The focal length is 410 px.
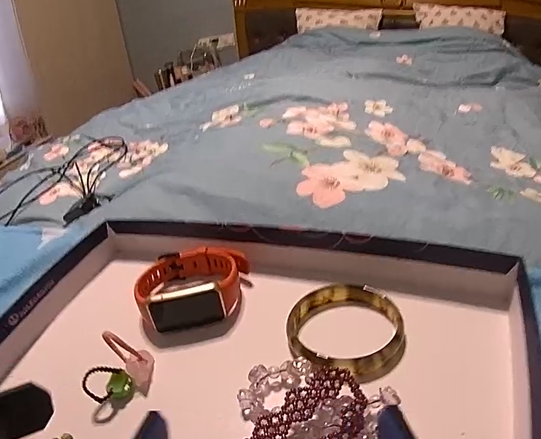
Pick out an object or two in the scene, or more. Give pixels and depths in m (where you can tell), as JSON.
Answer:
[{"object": "green charm", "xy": [120, 388], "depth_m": 0.185}, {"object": "dark-rimmed tray", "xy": [531, 388], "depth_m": 0.139}, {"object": "orange smartwatch", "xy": [189, 292], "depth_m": 0.219}, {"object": "green-brown bangle", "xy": [345, 332]}]

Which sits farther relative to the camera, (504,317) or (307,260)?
(307,260)

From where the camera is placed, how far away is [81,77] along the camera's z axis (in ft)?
7.866

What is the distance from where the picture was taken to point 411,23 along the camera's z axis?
1760 mm

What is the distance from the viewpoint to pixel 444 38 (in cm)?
155.7

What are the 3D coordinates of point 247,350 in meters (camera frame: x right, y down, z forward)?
(-0.012, 0.069, 0.206)

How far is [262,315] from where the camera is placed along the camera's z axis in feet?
0.750

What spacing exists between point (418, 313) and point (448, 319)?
0.058 ft

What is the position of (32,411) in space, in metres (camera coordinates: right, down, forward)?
(-0.082, 0.060, 0.110)

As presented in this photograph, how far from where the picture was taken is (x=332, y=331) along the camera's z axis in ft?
0.690

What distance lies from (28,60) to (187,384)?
8.357 ft

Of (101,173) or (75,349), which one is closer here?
(75,349)

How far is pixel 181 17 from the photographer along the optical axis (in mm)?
2429

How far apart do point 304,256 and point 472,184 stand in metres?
0.383

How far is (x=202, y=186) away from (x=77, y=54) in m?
2.415

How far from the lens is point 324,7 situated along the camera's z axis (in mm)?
1951

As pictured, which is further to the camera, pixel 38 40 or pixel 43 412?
pixel 38 40

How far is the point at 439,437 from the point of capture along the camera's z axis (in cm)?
14.5
